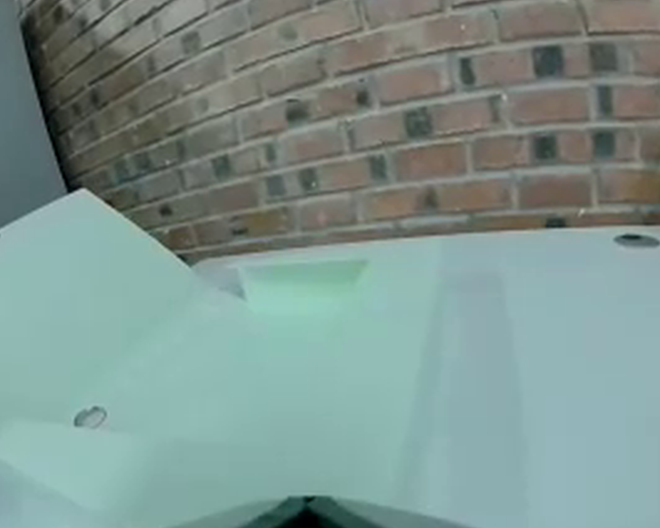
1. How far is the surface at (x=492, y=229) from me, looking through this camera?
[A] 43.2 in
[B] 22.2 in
[B]
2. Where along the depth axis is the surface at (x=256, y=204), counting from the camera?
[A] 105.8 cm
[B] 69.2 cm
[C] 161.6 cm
[B]
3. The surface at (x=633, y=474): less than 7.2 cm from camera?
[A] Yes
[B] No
[B]
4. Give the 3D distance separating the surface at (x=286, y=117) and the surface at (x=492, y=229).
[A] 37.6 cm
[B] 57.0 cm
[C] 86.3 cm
[A]
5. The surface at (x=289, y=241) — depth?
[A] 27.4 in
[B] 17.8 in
[A]
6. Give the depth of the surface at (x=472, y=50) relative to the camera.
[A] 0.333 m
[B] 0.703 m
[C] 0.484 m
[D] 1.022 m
[C]
